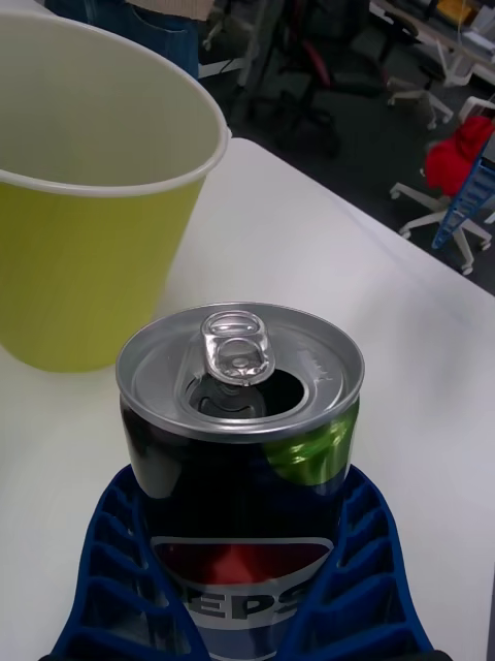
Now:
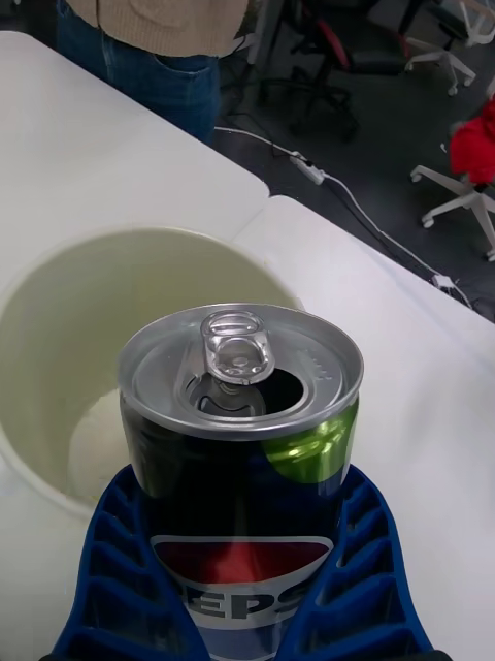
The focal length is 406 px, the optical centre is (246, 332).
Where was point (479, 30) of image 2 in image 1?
[455, 71]
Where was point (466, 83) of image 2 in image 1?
[444, 120]
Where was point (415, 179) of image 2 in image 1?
[393, 196]
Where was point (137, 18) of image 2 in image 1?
out of view
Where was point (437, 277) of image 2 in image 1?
hidden
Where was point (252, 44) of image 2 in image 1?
[242, 68]
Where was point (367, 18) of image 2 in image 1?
[349, 47]
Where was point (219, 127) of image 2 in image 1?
hidden
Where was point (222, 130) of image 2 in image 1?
hidden
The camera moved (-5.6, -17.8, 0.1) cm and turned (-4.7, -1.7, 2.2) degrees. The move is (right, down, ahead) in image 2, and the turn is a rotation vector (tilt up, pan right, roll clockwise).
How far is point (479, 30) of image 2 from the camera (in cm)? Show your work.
Same point in image 1: (455, 71)
Lens distortion: small
Corrected for the turn = (455, 71) rotated by (4.7, 1.7, -2.2) degrees = (472, 7)
Disparity in y = 7 - 30 = -23 px
Pixels from centre = 7 - 332 = -325 px
Depth = (focal length * move down - pixels from centre * move ahead) / disparity = (406 * (-17.8) - (-325) * 0.1) / (-23) = (-7226.8 - (-32.5)) / (-23) = -7194.3 / (-23) = 312.8 cm
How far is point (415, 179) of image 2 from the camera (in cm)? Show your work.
Same point in image 1: (393, 196)
Lens distortion: small
Corrected for the turn = (393, 196) rotated by (4.7, 1.7, -2.2) degrees = (406, 150)
Disparity in y = 150 - 179 = -29 px
Pixels from centre = 150 - 332 = -182 px
Depth = (focal length * move down - pixels from centre * move ahead) / disparity = (406 * (-17.8) - (-182) * 0.1) / (-29) = (-7226.8 - (-18.2)) / (-29) = -7208.6 / (-29) = 248.6 cm
